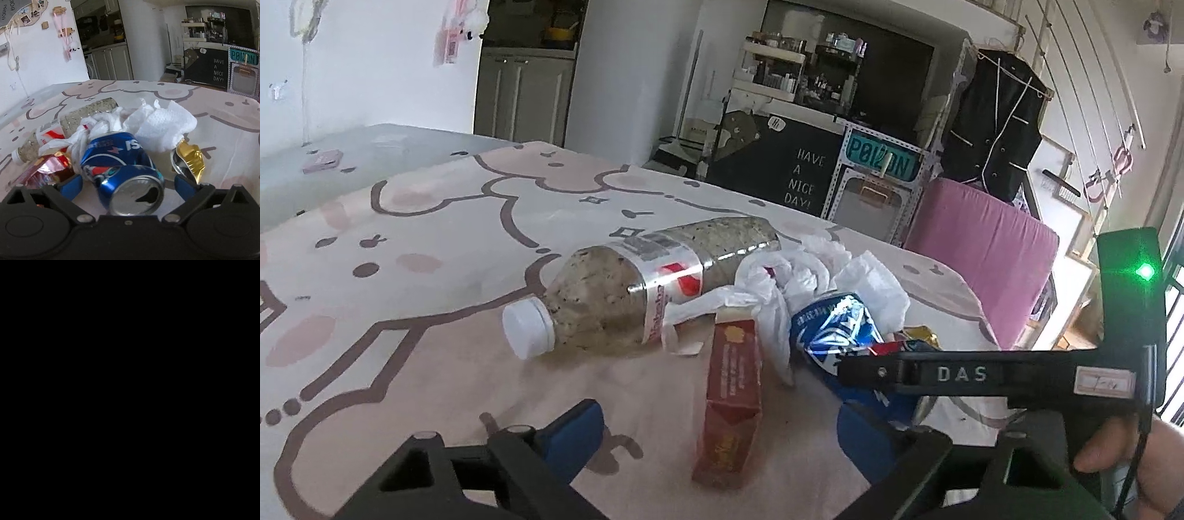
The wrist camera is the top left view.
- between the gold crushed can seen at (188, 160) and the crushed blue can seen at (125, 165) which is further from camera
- The gold crushed can
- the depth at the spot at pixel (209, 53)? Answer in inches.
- About 56.7in
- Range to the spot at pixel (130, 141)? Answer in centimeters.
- About 15.2cm
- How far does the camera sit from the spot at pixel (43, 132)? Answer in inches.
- About 8.4in
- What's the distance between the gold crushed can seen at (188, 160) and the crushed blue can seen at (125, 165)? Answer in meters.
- About 0.084m
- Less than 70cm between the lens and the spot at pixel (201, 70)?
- No
